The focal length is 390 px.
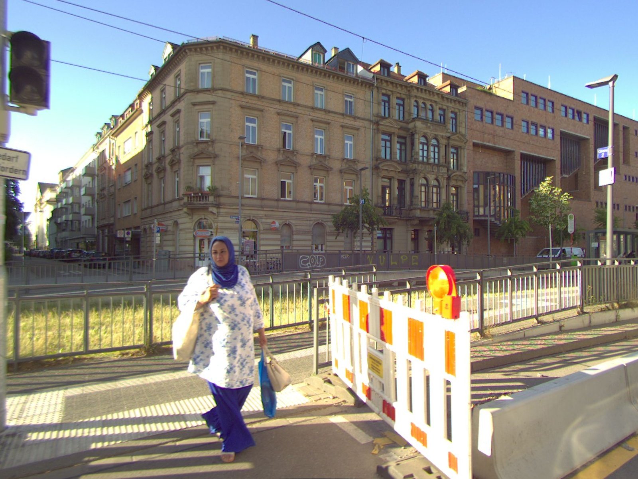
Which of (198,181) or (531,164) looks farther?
(531,164)

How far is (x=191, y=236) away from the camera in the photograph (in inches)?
1129

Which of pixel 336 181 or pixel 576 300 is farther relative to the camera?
pixel 336 181

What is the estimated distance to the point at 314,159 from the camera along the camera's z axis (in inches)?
1277

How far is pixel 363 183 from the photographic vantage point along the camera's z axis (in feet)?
114

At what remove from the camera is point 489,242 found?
148 ft

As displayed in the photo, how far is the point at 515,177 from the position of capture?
46.1 meters

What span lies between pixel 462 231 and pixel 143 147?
30.6 meters

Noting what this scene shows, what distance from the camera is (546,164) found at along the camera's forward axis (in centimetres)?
5078

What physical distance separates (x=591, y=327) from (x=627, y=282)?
2535mm

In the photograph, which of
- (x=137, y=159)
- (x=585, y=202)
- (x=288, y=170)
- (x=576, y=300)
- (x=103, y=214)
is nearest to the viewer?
(x=576, y=300)

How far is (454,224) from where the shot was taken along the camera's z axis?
34.2 m

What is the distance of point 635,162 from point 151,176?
70.4 m

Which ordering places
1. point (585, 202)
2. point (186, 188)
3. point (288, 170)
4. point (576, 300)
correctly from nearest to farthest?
point (576, 300) < point (186, 188) < point (288, 170) < point (585, 202)

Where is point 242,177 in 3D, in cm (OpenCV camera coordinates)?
(-571, -444, 2940)

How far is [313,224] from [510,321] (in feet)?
87.0

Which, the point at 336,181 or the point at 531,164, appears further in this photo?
the point at 531,164

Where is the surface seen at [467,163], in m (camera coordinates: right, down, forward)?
(15.82, -7.83, 41.84)

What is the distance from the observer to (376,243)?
1419 inches

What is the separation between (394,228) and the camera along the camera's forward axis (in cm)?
3631

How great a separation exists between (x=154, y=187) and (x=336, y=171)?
16.1m

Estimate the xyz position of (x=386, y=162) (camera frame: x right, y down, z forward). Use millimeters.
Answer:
(6114, -6725, 35661)

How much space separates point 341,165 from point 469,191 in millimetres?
16494
